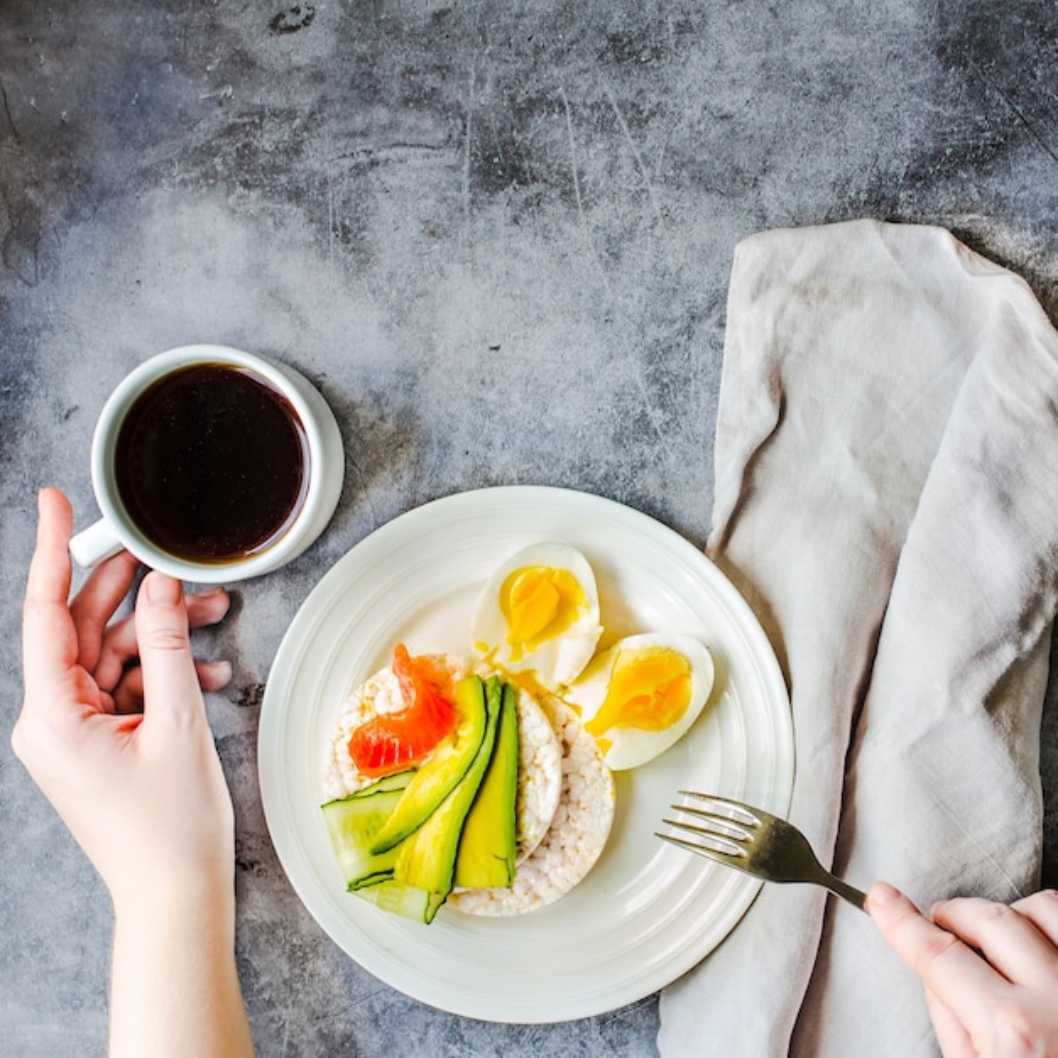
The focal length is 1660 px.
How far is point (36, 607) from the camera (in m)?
0.67
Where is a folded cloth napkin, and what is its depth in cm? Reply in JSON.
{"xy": [883, 607], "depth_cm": 66.5}
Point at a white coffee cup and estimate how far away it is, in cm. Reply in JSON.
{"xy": [310, 487], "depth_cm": 66.1}
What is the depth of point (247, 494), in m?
0.67
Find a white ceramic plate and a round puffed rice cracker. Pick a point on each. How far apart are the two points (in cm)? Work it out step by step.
White ceramic plate: at (634, 867), depth: about 67.3 cm
Round puffed rice cracker: at (447, 678), depth: about 66.4 cm
Difference across the image: about 10.8 cm
Depth difference = 67.3 - 66.4 = 0.9 cm
Straight-line distance = sqrt(difference across the image^2 + depth difference^2) = sqrt(10.8^2 + 0.9^2) = 10.8 cm
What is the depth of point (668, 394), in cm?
68.8
